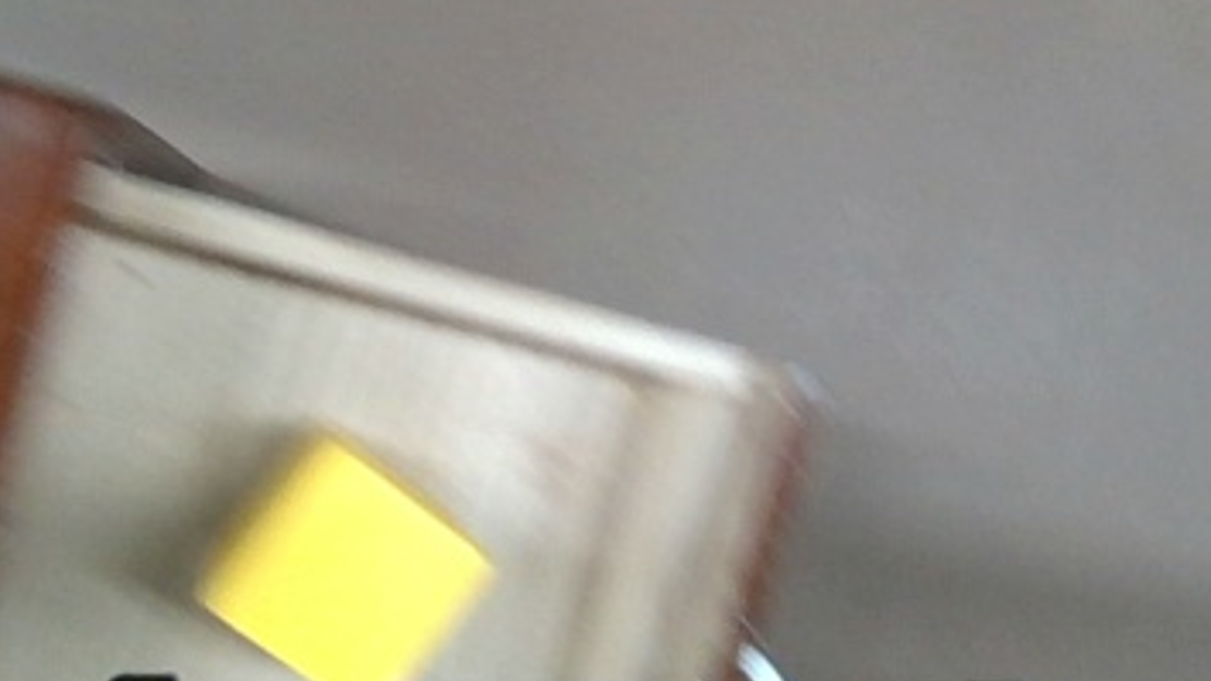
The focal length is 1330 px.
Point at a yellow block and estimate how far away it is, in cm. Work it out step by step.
Location: (343, 576)
Edge pixels: (284, 660), (406, 490)
Size in pixels = √((406 - 284)² + (660 - 490)²) = 209 px
Actual size ≈ 5.4 cm
Depth = focal length × actual size / size in pixels = 1330 × 5.4 / 209 = 34.4 cm
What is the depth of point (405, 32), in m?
0.494
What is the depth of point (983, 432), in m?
0.543
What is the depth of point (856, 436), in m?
0.531
